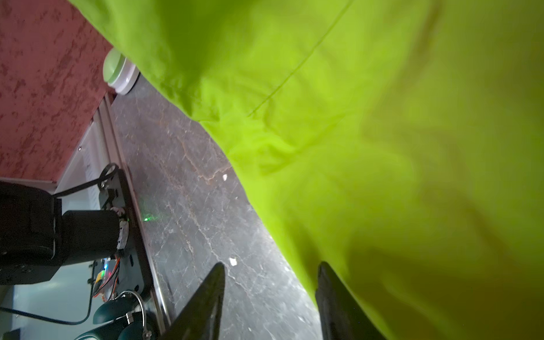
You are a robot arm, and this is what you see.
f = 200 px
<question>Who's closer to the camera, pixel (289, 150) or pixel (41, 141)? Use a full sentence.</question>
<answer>In the comparison between pixel (289, 150) and pixel (41, 141), the closer to the camera is pixel (289, 150).</answer>
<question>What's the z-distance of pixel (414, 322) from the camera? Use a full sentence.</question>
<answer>Relative to the camera, pixel (414, 322) sits at a depth of 0.106 metres.</answer>
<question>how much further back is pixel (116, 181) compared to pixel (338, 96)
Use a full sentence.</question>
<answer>Pixel (116, 181) sits deeper in the scene than pixel (338, 96), by 0.190 metres.</answer>
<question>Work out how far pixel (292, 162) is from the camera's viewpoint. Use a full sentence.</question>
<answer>The picture puts pixel (292, 162) at a depth of 0.139 metres.</answer>
